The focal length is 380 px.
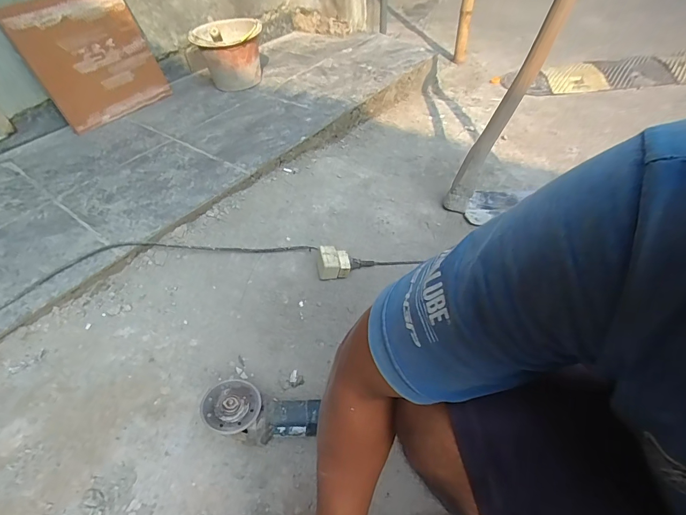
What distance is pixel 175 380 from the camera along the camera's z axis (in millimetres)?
738

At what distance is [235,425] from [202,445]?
0.372 feet

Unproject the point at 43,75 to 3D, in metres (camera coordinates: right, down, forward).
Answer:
(-1.085, -0.661, 1.357)

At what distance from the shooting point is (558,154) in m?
1.35

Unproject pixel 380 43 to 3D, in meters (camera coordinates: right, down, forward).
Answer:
(0.179, -1.019, 1.829)

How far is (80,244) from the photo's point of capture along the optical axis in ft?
3.06

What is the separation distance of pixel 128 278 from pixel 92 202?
0.33 meters

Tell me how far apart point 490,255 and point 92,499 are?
0.73 metres

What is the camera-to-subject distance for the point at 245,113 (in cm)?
140.5

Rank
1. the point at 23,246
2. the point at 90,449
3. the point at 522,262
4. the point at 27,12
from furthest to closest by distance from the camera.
the point at 27,12
the point at 23,246
the point at 90,449
the point at 522,262

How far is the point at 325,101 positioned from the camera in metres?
1.42

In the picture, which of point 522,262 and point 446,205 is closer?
point 522,262

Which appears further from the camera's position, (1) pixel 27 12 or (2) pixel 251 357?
(1) pixel 27 12

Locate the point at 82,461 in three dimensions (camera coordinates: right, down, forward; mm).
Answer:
(-443, 347, 632)

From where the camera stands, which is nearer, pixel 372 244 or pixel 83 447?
pixel 83 447

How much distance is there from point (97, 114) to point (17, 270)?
0.84m

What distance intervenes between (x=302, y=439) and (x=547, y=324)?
57.9 centimetres

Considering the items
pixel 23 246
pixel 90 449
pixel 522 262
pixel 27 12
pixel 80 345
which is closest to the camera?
pixel 522 262

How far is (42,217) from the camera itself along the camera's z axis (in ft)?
3.41

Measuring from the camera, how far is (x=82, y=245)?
3.056 ft

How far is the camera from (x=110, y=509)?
58.6 centimetres

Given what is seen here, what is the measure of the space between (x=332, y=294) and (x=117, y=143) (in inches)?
40.39

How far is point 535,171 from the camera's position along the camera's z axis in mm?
1267
